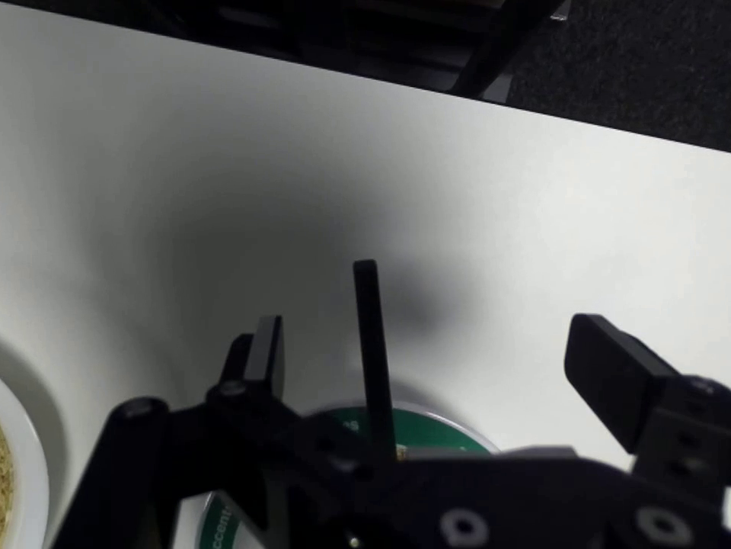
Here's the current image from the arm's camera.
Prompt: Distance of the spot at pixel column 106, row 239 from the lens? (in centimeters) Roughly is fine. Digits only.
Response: 27

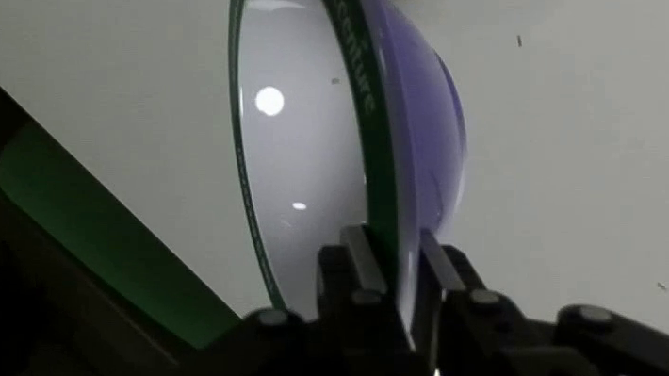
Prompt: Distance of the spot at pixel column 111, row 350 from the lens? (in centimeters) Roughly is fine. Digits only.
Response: 193

